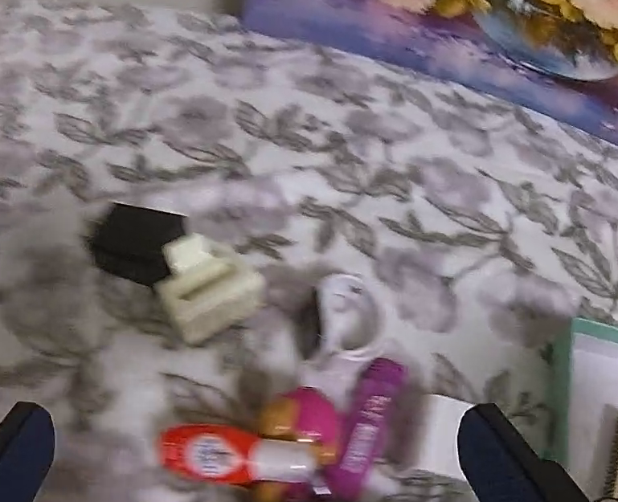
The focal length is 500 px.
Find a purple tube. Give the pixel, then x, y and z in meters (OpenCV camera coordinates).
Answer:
(372,427), at (0.035, 0.092, 0.246)

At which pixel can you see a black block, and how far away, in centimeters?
(135, 237), 27.7 centimeters

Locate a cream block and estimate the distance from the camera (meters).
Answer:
(211,297), 0.258 meters

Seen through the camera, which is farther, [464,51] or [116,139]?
[464,51]

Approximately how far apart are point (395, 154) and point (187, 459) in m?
0.278

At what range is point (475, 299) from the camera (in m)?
0.314

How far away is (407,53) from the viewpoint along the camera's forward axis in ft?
1.531

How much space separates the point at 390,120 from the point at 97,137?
24.6 cm

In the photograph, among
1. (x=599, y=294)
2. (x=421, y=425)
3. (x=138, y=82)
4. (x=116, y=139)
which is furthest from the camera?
(x=138, y=82)

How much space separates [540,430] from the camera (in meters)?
0.265

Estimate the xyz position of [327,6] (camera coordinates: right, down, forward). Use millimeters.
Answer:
(24, -245, 454)

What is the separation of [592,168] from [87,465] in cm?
48.6

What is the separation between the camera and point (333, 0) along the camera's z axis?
447 mm

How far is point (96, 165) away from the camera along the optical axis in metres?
0.345

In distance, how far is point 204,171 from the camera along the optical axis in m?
0.354

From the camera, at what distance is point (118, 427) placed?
0.235 m

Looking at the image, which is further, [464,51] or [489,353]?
[464,51]

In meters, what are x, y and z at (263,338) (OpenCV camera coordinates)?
(-0.026, 0.050, 0.279)

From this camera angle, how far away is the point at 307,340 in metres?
0.280

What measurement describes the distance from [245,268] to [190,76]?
24.1 cm

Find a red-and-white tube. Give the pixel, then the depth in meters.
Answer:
(211, 451), 0.209 meters
